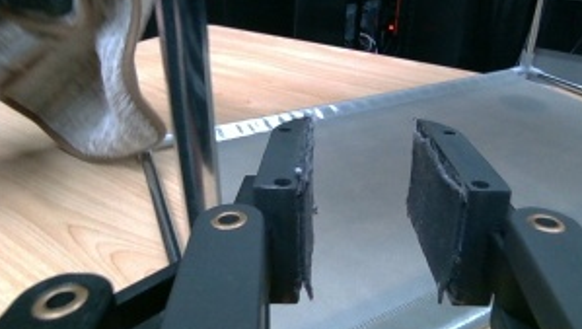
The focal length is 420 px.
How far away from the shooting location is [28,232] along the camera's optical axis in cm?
29.1

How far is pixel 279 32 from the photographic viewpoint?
158.1 cm

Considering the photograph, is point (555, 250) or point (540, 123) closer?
point (555, 250)

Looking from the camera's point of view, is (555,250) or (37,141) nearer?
(555,250)

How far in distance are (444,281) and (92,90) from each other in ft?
1.112

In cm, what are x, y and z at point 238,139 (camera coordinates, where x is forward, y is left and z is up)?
(39.0, 4.7, 2.3)

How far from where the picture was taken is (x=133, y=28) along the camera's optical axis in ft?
0.999

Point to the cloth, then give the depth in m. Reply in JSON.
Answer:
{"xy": [72, 73], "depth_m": 0.343}

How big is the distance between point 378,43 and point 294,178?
6.673 feet

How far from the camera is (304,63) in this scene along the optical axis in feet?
1.878

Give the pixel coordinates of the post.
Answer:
(181, 82)

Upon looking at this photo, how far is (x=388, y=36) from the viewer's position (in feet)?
6.612

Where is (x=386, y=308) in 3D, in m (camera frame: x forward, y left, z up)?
(0.226, -0.051, -0.077)

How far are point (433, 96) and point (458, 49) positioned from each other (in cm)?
125.2

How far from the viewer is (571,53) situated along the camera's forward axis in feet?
4.736

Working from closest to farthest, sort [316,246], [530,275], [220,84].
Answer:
[530,275], [316,246], [220,84]

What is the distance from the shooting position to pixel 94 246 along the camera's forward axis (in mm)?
276

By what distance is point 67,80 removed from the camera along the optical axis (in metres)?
0.345

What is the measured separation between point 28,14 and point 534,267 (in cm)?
34.2

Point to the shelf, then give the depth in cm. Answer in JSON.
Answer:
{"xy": [520, 141], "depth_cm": 37.6}
